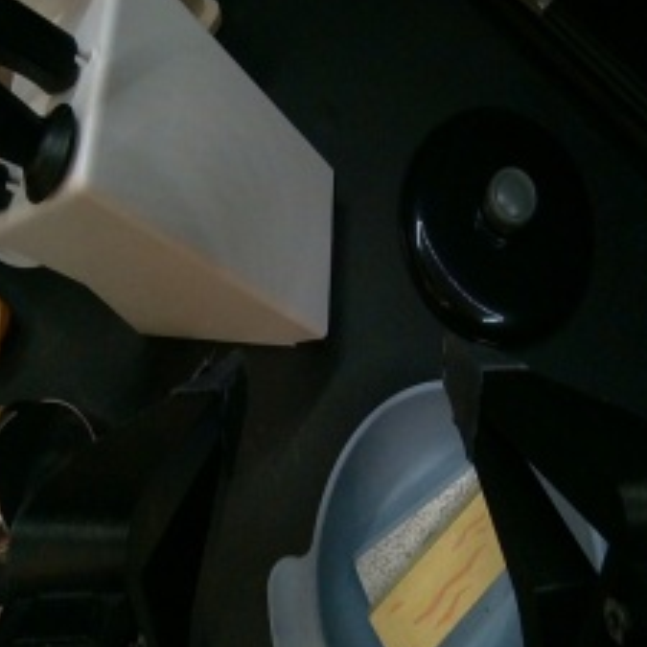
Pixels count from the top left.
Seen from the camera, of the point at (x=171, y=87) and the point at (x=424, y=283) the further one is the point at (x=424, y=283).
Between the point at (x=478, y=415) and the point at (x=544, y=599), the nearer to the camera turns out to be the point at (x=544, y=599).
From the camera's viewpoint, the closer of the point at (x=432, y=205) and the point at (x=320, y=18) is the point at (x=432, y=205).
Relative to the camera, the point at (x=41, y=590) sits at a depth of 7 centimeters.
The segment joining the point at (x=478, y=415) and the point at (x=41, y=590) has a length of 10 centimeters.
